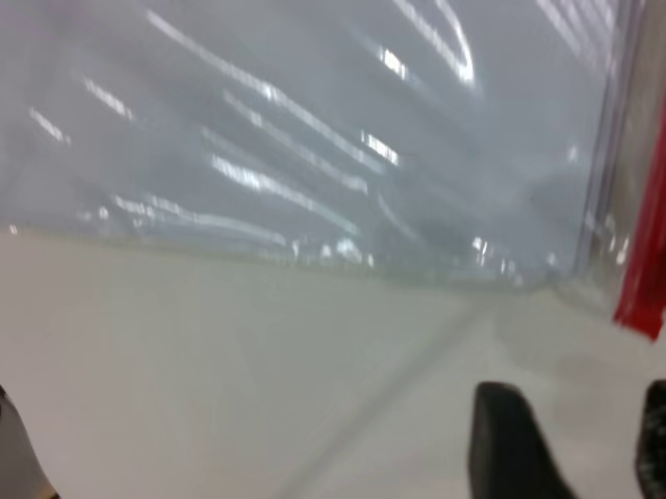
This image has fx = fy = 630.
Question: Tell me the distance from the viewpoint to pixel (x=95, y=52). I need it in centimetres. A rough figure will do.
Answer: 16 centimetres

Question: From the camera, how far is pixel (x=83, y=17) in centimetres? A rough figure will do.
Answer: 16 centimetres

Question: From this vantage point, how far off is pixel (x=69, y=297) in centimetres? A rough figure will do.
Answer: 21 centimetres

